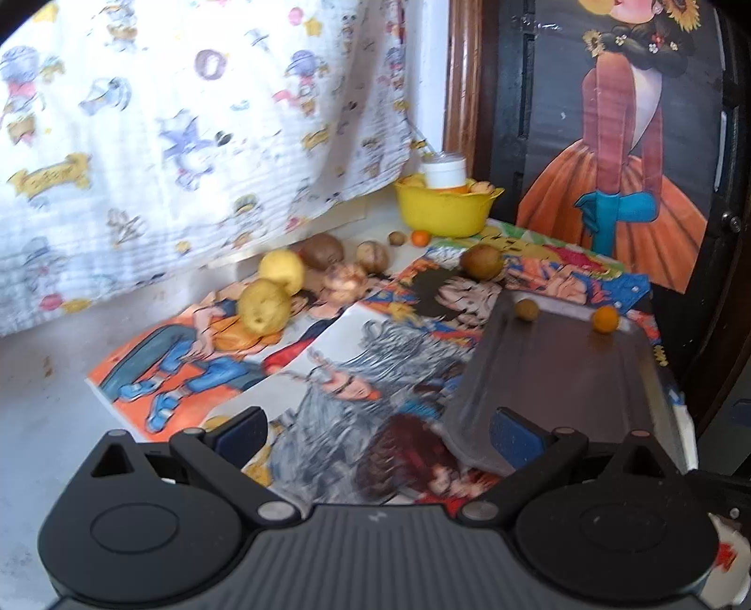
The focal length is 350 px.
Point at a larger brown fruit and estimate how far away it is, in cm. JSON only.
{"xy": [481, 262], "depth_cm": 46.4}
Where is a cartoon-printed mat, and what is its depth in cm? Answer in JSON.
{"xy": [328, 375], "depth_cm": 28.7}
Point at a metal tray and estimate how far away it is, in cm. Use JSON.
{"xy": [553, 375], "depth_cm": 30.1}
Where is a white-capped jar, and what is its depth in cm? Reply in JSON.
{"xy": [444, 171], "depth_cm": 58.0}
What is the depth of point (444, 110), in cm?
67.5
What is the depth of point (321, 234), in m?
0.478
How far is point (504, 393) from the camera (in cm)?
28.0
